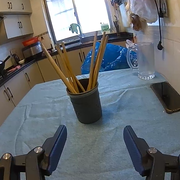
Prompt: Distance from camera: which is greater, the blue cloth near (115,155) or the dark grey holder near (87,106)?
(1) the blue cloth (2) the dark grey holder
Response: (2)

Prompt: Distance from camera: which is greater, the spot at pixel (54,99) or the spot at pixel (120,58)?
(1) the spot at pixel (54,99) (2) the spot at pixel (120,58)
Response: (2)

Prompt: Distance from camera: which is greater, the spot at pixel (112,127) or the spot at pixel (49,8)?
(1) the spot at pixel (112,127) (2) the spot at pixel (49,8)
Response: (2)

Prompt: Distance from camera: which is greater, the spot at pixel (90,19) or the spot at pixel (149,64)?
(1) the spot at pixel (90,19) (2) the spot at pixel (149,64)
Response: (1)

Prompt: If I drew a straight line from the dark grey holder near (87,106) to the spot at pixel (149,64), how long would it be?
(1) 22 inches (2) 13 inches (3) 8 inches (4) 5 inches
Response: (2)

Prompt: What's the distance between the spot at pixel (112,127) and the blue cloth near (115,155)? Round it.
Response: 3 inches.

